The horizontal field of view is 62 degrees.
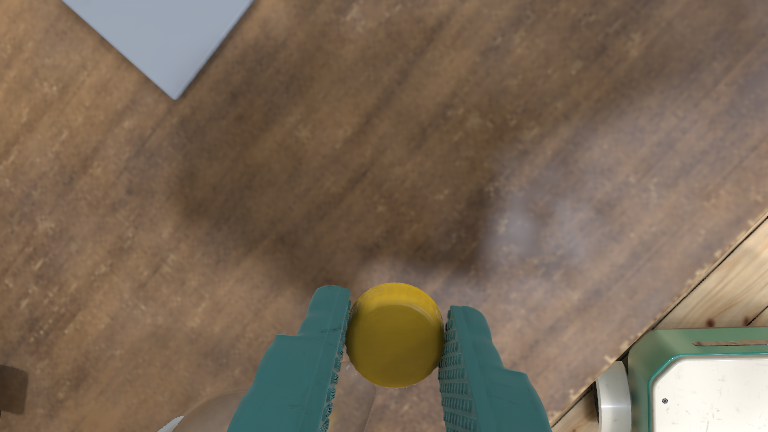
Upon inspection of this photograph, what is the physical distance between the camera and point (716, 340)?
1.028m

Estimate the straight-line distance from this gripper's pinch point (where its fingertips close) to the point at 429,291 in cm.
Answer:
10.9

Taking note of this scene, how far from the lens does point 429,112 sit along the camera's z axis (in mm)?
302

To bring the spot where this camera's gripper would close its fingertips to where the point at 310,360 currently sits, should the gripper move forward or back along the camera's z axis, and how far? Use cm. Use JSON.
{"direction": "back", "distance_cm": 6.1}

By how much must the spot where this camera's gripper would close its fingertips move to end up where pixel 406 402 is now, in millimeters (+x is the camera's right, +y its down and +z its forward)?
(8, 57, 116)

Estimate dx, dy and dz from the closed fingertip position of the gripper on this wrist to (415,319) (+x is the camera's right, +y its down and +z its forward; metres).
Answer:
(0.006, -0.006, -0.012)

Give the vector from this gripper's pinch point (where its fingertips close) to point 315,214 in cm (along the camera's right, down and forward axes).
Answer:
(-3.8, -3.8, 11.1)

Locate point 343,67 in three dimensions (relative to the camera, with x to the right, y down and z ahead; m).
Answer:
(-0.019, -0.071, 0.305)

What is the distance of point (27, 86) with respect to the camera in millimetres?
328

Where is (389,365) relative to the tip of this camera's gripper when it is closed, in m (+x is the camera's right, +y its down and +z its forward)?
(-0.002, 0.009, -0.009)

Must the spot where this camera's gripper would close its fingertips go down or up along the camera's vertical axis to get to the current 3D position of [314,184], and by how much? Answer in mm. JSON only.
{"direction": "up", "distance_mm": 53}

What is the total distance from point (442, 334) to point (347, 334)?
0.095 ft

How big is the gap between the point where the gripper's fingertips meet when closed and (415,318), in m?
0.015

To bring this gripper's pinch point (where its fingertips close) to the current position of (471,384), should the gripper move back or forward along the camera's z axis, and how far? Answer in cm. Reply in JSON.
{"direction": "back", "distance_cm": 5.7}

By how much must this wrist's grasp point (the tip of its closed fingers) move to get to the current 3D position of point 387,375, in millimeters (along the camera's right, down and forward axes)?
(-2, 12, -8)

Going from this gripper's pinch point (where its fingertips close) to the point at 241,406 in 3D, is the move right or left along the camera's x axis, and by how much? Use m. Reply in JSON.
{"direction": "left", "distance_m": 0.031}

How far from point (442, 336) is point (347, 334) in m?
0.029

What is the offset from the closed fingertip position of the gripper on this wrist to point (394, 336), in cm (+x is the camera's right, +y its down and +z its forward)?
(0.0, 0.0, -1.1)

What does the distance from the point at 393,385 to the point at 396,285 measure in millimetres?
31

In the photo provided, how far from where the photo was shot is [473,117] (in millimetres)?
300
